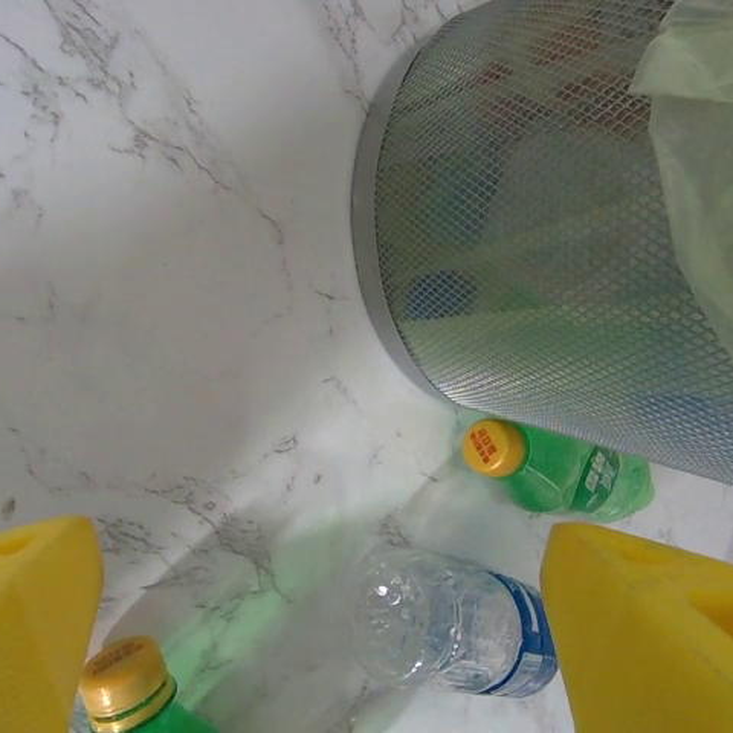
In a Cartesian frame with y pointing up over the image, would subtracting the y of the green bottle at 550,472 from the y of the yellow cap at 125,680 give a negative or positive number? negative
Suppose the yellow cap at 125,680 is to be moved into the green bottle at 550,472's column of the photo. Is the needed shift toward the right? yes
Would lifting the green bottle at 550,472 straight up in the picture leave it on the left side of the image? no
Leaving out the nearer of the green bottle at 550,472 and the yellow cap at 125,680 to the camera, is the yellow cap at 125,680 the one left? no
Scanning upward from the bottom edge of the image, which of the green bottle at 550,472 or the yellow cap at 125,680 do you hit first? the yellow cap
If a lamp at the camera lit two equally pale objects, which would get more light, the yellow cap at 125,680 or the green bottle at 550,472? the yellow cap
